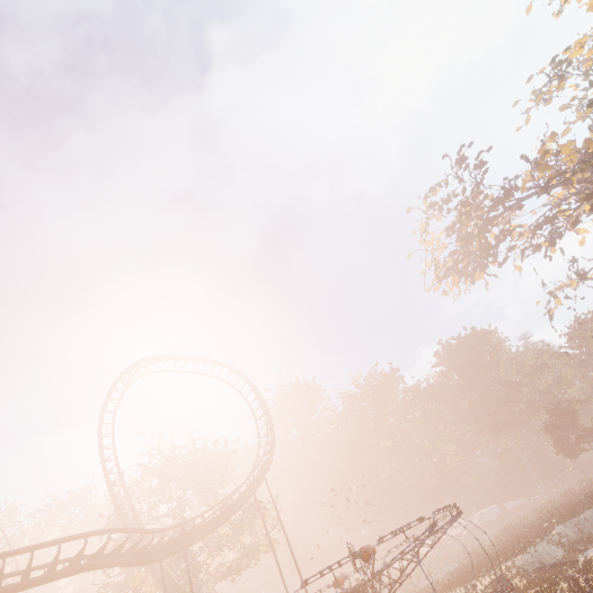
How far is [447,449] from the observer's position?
7588 cm

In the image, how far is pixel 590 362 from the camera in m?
62.5

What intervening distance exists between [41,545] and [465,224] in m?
32.6

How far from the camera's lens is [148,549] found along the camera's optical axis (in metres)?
19.9

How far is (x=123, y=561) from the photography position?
16785 mm

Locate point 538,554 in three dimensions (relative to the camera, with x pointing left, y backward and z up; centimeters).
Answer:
(-1533, -2399, -1642)

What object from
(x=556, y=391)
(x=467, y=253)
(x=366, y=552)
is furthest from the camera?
(x=556, y=391)

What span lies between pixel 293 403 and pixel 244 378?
167 feet

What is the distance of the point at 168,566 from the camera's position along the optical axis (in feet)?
89.4

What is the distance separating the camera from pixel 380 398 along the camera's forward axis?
8085 cm

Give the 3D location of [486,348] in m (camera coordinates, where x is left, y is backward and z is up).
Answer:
(-34.95, -68.84, -9.71)

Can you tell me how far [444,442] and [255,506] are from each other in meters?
56.7

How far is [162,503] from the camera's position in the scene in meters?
30.4

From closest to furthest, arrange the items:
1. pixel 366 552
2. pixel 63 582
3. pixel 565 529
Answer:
1. pixel 366 552
2. pixel 565 529
3. pixel 63 582

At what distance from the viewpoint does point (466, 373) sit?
2563 inches

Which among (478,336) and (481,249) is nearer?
(481,249)

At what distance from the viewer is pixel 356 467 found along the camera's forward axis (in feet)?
236

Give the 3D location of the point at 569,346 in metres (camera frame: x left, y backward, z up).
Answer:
(-45.29, -62.61, -8.35)

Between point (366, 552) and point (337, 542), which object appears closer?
point (366, 552)

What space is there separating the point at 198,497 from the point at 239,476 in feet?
113

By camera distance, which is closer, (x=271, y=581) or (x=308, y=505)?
(x=308, y=505)

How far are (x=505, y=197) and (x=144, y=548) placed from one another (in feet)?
106

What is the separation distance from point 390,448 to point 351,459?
905 cm
